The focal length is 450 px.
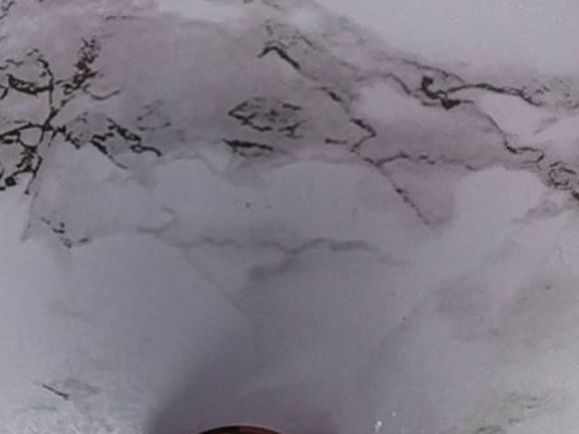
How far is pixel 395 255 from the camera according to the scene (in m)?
0.092

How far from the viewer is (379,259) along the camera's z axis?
0.301 ft

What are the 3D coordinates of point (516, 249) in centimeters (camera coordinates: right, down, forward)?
(5.1, 0.7, 9.4)

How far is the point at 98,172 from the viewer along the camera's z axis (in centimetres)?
8.6

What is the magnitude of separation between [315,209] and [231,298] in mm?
25

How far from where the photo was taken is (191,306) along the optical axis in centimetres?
8.9

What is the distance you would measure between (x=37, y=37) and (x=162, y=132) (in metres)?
0.037

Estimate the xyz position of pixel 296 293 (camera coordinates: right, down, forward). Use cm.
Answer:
(0.1, 1.5, 9.1)

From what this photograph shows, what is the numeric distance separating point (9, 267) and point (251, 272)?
2.09 inches

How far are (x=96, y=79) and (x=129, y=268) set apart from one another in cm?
4.0

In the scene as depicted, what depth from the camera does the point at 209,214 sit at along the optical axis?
3.48 inches

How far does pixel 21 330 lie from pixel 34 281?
1.2 centimetres

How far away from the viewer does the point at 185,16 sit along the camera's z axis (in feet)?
0.281

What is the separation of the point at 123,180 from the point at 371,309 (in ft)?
0.187

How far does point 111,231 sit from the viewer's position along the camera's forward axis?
0.087 metres

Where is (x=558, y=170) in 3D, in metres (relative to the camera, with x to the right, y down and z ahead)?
(0.063, -0.011, 0.094)

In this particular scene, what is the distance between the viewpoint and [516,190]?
0.094 m

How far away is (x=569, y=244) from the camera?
96 millimetres
